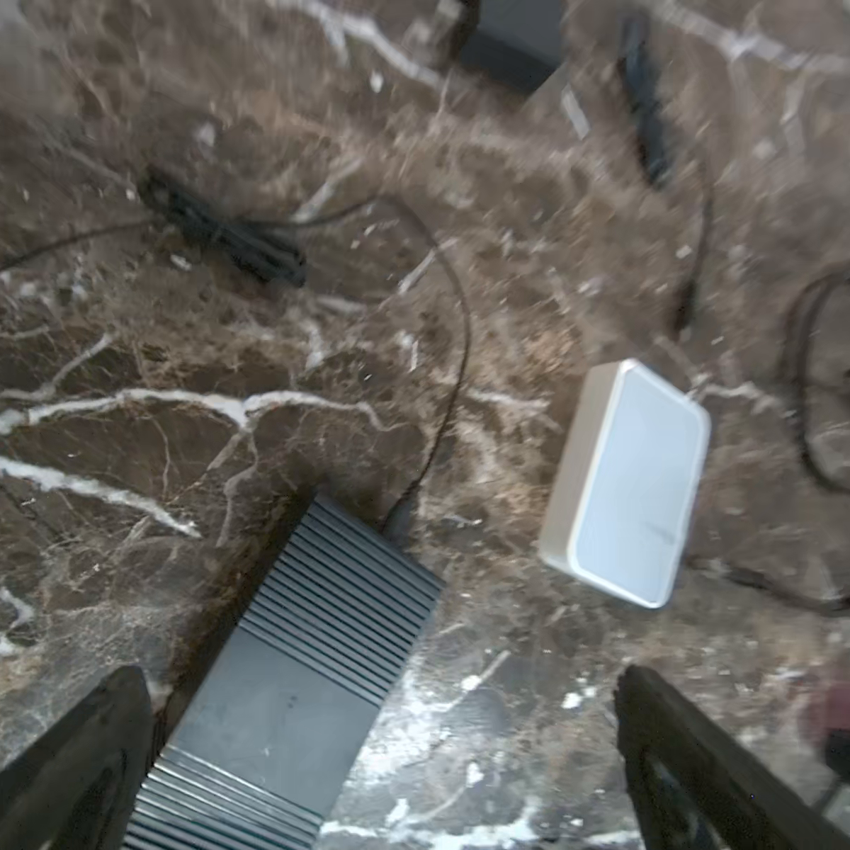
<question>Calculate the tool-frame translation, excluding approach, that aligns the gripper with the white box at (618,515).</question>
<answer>11.8 cm right / 5.4 cm down</answer>
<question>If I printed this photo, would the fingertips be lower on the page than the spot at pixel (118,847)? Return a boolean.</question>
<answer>false</answer>
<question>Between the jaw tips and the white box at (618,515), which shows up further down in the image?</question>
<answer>the jaw tips</answer>
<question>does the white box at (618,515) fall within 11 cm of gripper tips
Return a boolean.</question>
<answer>false</answer>
